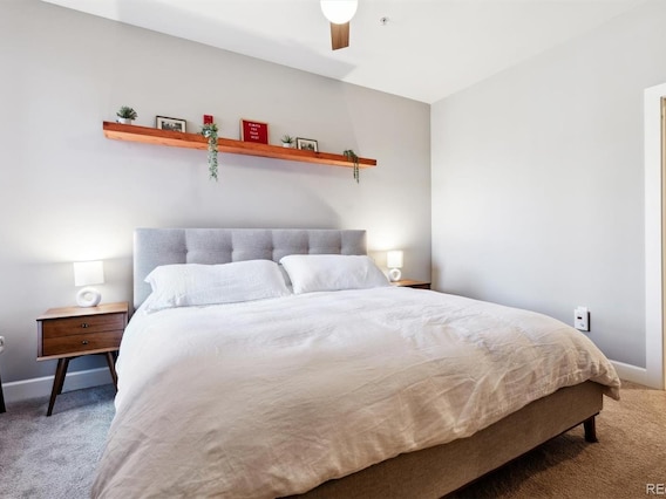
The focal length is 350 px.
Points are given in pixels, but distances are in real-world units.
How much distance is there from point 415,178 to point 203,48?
8.52ft

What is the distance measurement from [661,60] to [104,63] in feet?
13.5

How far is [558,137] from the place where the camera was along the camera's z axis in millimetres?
3024

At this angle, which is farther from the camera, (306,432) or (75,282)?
(75,282)

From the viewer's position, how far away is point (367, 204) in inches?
156

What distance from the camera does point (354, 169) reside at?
3796 millimetres

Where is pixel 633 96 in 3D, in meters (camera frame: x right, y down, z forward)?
(2.25, -1.14, 2.54)

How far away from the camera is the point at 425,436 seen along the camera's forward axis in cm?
117

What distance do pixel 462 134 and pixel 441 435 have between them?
3.58 meters

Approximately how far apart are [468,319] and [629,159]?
6.77ft

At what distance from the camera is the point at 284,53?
324 centimetres

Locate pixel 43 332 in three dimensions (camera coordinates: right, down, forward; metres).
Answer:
(-1.79, 0.51, 2.27)

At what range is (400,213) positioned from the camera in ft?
13.7

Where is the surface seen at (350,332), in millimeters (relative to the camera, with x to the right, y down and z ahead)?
(76, 354, 1505)

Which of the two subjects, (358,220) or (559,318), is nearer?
(559,318)

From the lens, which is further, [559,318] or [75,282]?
[559,318]

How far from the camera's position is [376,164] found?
13.1 ft

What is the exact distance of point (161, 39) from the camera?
297cm

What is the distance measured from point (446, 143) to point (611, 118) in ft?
5.71

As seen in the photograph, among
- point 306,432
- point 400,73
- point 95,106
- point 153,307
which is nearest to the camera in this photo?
point 306,432

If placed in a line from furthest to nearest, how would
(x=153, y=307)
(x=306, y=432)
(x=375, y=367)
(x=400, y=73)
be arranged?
(x=400, y=73)
(x=153, y=307)
(x=375, y=367)
(x=306, y=432)

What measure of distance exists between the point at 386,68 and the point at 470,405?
3246 millimetres

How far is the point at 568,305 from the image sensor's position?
9.79 ft
